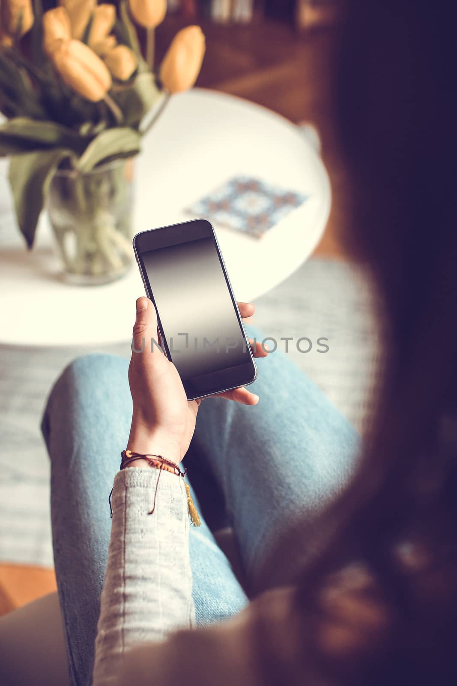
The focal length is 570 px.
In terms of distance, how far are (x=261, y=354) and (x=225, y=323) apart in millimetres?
66

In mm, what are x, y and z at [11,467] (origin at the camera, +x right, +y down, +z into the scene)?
(-427, 245, 1122)

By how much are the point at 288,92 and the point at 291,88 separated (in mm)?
43

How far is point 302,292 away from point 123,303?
0.81m

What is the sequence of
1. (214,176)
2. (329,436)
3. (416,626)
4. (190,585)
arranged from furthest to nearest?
(214,176) → (329,436) → (190,585) → (416,626)

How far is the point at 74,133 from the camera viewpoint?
26.4 inches

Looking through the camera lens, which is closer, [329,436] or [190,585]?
[190,585]

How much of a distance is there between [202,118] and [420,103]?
97 cm

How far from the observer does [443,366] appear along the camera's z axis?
0.25 metres

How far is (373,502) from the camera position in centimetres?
29

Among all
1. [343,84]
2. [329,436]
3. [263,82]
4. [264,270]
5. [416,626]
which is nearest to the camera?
[343,84]

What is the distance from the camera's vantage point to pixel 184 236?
1.70 feet

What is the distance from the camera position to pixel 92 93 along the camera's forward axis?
61 centimetres

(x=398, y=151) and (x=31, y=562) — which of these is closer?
(x=398, y=151)

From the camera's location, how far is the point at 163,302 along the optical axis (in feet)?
1.61

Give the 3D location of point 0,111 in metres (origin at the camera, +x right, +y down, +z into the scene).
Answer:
(-0.28, -0.28, 0.69)

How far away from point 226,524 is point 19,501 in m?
0.57

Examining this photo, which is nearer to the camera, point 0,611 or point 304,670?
point 304,670

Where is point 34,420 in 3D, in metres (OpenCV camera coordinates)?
(-0.42, 0.17, 1.22)

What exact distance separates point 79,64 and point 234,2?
260 centimetres

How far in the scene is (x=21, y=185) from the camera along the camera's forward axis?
659mm

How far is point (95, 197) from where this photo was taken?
720 millimetres

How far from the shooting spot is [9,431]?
1.19 metres
